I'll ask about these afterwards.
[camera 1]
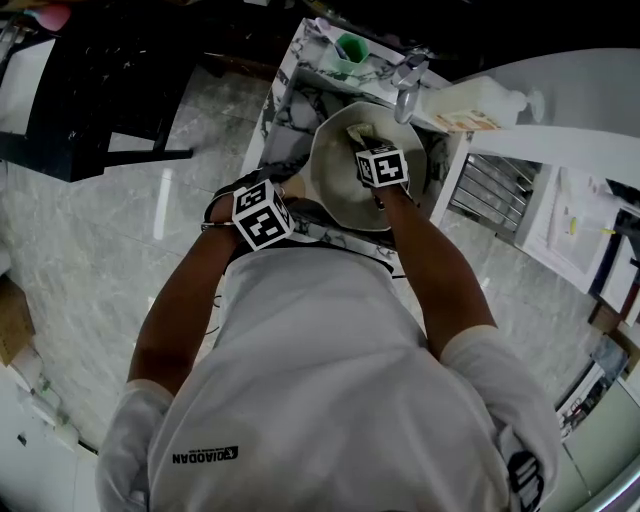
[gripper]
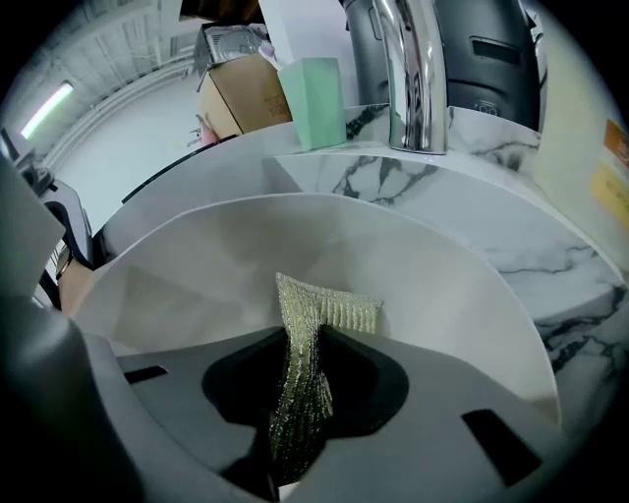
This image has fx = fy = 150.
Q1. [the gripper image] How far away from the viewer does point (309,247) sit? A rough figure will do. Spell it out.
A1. One hundred twenty-eight millimetres.

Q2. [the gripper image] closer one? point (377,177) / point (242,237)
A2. Point (377,177).

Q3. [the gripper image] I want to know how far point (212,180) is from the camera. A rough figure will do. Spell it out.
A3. One hundred seventy-one millimetres.

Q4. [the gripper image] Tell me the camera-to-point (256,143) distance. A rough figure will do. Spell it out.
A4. One hundred eighty-four millimetres.

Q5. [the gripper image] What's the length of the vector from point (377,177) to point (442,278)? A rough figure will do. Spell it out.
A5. Eighty-five millimetres.

